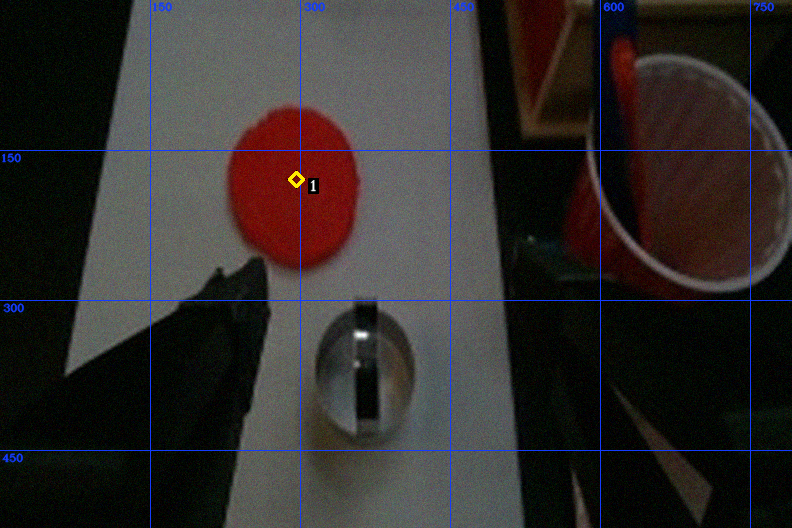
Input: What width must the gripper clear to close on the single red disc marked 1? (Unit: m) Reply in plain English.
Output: The single red disc marked 1 measures 0.086 m across.
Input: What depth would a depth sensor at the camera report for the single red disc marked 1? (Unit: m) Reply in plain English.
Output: In camera coordinates, the single red disc marked 1 has a depth of 0.358 m.
